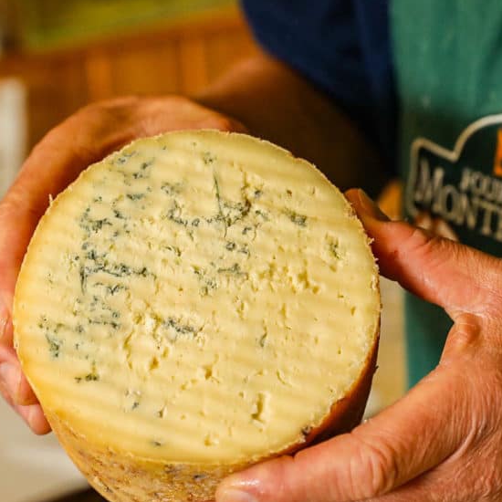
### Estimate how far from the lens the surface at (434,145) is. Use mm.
689

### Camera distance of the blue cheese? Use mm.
555

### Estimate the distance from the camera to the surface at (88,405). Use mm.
549

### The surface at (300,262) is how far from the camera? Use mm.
565

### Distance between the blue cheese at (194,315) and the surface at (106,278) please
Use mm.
37

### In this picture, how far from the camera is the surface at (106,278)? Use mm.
566

